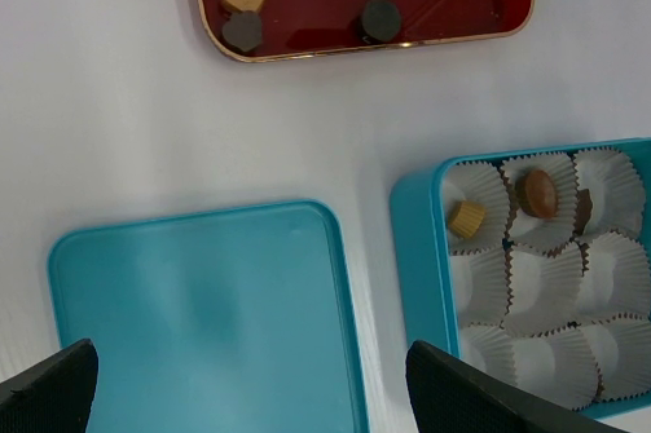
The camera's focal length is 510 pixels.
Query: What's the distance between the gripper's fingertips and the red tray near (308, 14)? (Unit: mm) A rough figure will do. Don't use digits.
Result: two hundred seventy-four millimetres
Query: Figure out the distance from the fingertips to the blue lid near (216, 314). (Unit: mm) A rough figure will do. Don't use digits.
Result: one hundred eighty-two millimetres
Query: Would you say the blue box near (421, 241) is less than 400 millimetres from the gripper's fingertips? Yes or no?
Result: yes
